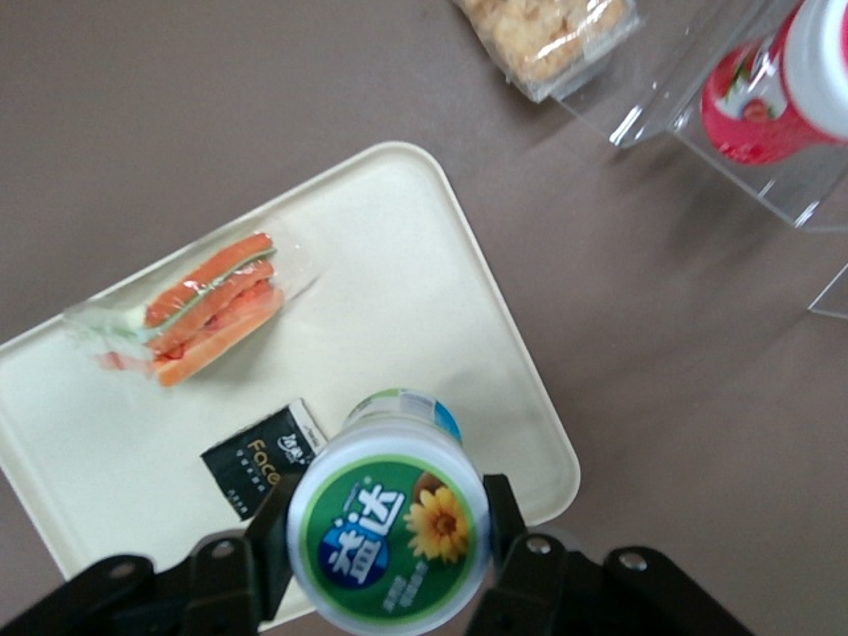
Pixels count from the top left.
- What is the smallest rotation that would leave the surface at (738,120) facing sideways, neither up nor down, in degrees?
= 0
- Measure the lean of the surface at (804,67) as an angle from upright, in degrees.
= 14
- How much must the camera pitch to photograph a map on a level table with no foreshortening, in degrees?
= 10
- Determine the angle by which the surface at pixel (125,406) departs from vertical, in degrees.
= 90
